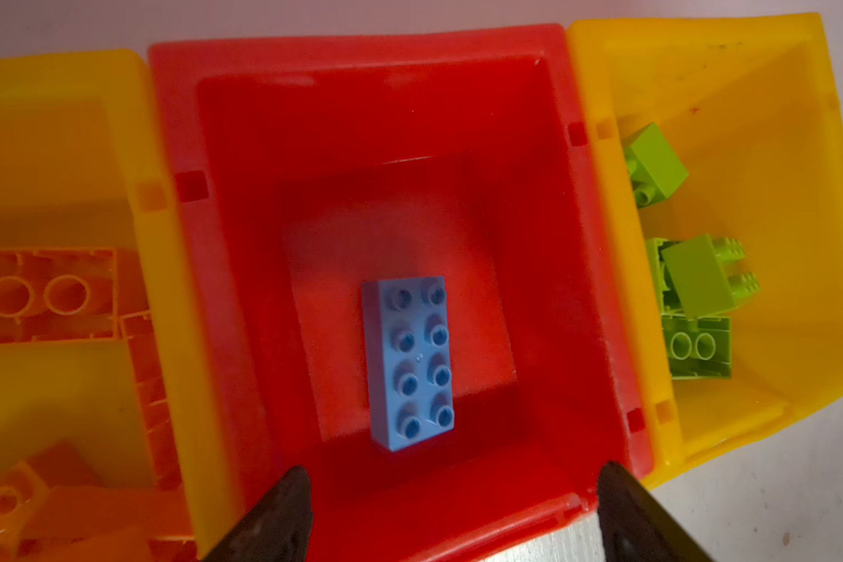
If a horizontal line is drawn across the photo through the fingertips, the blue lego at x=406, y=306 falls above it.
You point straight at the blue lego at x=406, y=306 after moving 0.6 inches left and 0.4 inches up.
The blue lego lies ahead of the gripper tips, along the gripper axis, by 2.7 inches.
